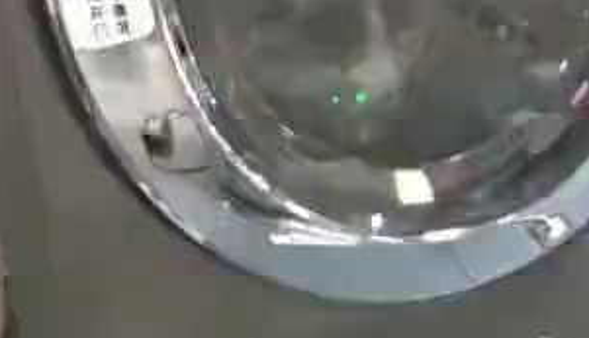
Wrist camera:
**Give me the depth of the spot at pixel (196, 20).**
18.9 inches.

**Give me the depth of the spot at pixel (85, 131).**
19.9 inches.

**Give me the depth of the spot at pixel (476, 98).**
22.1 inches.

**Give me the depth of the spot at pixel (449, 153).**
22.5 inches.

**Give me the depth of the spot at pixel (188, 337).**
22.7 inches.

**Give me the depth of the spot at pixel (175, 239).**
21.5 inches.

